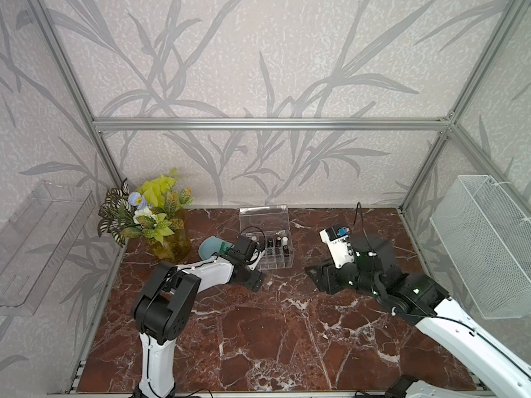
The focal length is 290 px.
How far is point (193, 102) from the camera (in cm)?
92.8
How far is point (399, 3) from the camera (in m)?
0.737
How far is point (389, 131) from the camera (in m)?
1.014
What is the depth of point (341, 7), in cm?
74.4
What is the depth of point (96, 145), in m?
0.996
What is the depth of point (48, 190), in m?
0.784
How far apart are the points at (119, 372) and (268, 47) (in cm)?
101.4
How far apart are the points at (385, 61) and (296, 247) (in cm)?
65.8
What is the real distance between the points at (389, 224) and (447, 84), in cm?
52.0
